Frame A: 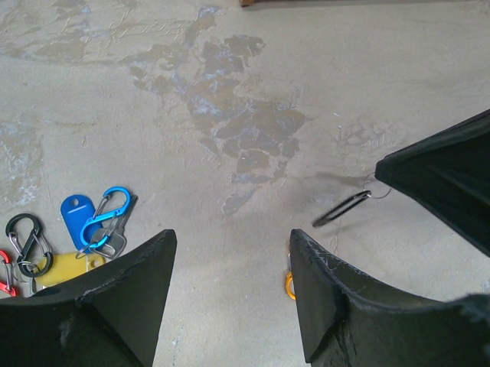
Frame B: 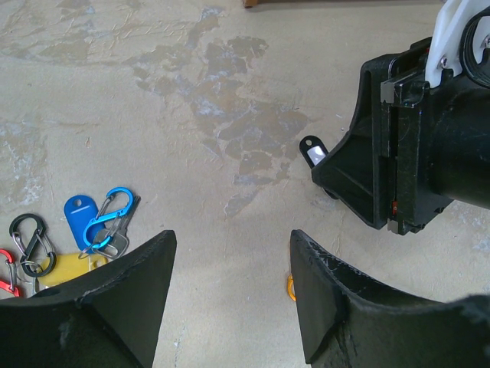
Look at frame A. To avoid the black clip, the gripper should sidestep left.
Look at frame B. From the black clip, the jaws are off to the right as seen in the photo.
